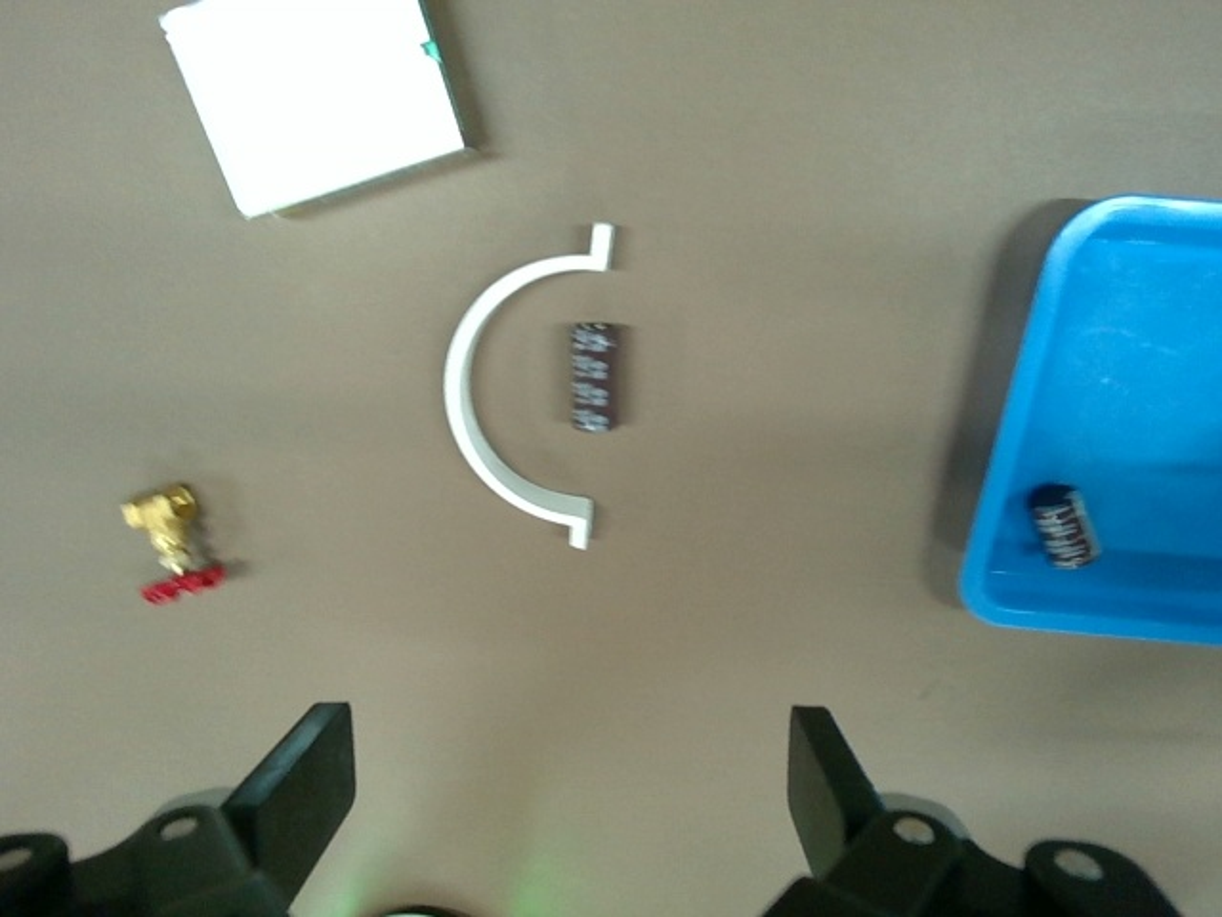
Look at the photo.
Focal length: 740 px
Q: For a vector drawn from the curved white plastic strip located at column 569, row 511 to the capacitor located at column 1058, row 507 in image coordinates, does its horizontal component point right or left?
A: Right
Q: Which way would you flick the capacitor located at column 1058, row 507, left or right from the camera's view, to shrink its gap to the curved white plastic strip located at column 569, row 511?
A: Left
